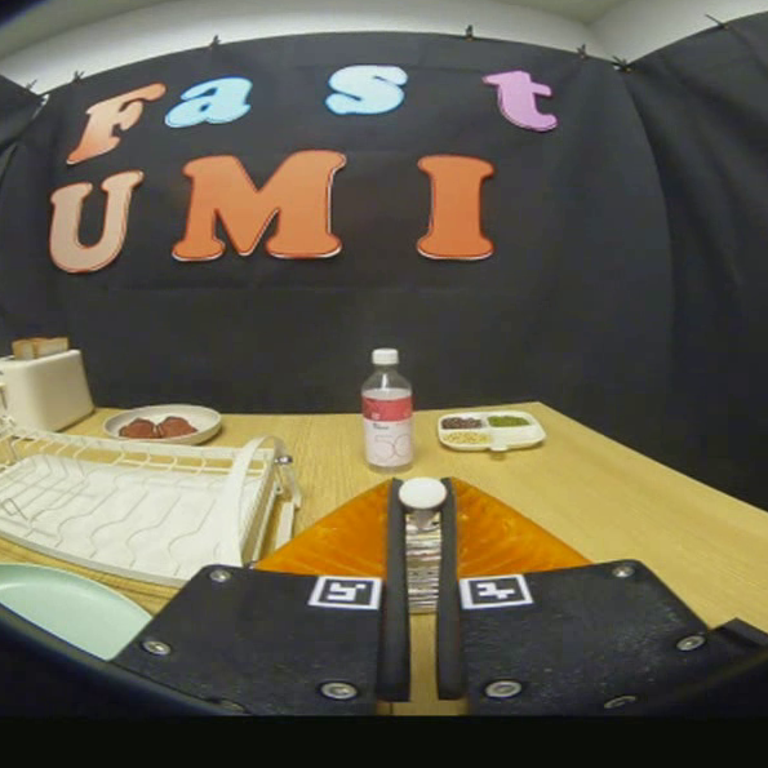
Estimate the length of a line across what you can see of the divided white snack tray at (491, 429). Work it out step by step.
Physical size ≈ 16.4 cm
Opposite edges: (436, 431), (545, 431)
Size in pixels = 545 - 436 = 109 px
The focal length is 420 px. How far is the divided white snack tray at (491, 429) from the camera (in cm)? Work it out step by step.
Depth = focal length * physical size / size in pixels = 420 * 16.4 / 109 = 63.2 cm
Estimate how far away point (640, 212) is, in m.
0.84
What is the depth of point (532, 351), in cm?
86.2
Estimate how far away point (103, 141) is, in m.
0.72
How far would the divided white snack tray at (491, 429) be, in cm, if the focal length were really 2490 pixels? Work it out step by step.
Depth = focal length * physical size / size in pixels = 2490 * 16.4 / 109 = 374.6 cm
